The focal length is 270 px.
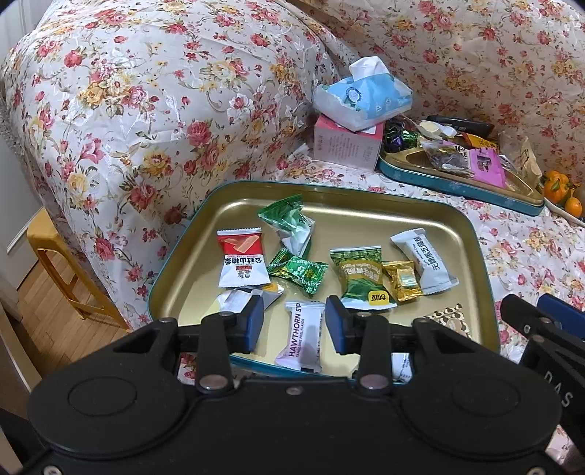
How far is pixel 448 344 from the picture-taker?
3.03 inches

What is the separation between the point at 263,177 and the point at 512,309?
35.0cm

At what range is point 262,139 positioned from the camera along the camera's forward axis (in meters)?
0.336

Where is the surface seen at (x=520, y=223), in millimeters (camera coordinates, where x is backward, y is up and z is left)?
(-310, 21, -343)

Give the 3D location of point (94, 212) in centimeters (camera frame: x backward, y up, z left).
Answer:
(-18.6, 2.2, 17.1)

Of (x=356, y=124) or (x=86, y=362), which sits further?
(x=356, y=124)

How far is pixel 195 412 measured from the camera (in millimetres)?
48

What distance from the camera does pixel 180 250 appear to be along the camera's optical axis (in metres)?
0.259

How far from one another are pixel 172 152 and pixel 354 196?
0.205 metres

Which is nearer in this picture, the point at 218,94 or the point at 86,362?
the point at 86,362

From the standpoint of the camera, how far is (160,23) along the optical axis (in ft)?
0.699

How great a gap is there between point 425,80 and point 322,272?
16.67 inches

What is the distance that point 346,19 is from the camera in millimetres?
342

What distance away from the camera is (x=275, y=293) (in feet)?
0.808

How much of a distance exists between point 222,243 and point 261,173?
14.3 cm

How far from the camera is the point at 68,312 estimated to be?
0.849 meters

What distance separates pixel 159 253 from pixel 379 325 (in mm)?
232

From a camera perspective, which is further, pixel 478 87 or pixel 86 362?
pixel 478 87

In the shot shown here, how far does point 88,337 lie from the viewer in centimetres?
78.2

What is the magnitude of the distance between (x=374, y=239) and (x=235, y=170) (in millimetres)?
190

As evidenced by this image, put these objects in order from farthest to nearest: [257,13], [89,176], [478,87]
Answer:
1. [478,87]
2. [257,13]
3. [89,176]

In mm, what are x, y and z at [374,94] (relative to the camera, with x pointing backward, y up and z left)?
(-344, 208, -115)

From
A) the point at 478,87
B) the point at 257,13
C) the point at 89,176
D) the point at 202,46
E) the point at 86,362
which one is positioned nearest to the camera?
the point at 86,362
